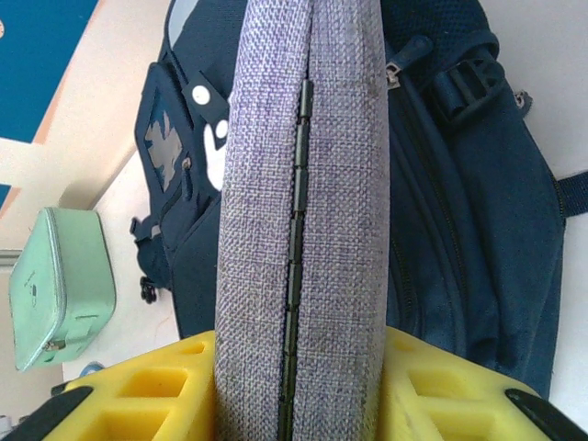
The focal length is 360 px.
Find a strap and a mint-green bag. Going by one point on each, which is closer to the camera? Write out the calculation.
Strap: pixel (574, 186), depth ≈ 21.9 cm
Mint-green bag: pixel (62, 282), depth ≈ 56.0 cm
Depths: 21.9 < 56.0
Closer to the camera: strap
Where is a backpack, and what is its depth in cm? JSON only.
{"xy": [480, 209], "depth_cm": 18.3}
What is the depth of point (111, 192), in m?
0.664
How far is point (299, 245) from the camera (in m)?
0.065
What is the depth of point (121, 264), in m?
0.610
